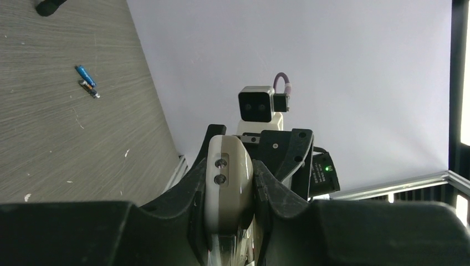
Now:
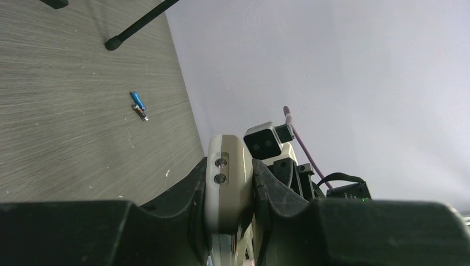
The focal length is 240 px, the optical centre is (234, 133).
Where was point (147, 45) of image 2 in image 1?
[95, 12]
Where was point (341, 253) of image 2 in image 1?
on the gripper
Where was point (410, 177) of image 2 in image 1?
[369, 148]
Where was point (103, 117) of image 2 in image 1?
[40, 95]
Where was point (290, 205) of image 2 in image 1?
on the gripper
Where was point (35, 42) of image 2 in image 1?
out of view
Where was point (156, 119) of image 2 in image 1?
[110, 96]
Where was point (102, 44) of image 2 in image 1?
[32, 7]
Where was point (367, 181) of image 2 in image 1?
[330, 153]
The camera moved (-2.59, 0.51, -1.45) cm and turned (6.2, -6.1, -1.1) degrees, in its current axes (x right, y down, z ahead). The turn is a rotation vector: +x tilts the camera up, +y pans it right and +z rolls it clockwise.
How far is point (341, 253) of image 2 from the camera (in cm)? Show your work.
Match in image 1: it moves with the camera, so can't triangulate
Depth ≈ 3.1 cm
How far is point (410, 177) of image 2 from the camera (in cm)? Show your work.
Match in image 1: (369, 148)
Lens distortion: small
Without the rotation = (369, 148) rotated by (-6.2, 6.1, 1.1) degrees = (407, 179)
Parallax in x = 407 − 410 = -3 px, too small to triangulate
Depth ≈ 79.6 cm
